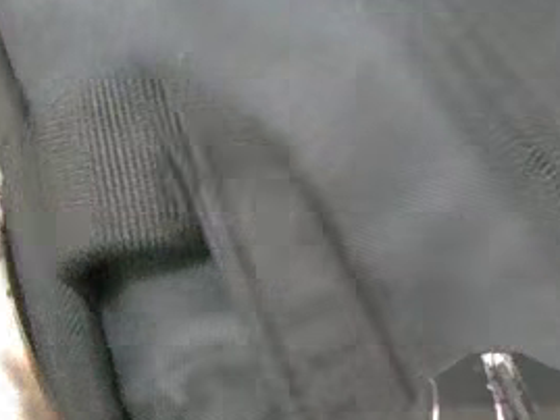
Work out how far point (219, 169) is from the camera's viewpoint. A rough figure will do. I'd estimate 14 cm.
Not the pixel distance, the real one: how far is point (429, 242) from point (469, 292)? A rough figure will do. About 1 cm.
distance camera point (429, 242)
A rough figure will do. Roughly 12 cm from the viewpoint.
How far does the camera sit from point (469, 292)? A rough figure will do. The depth is 12 cm.
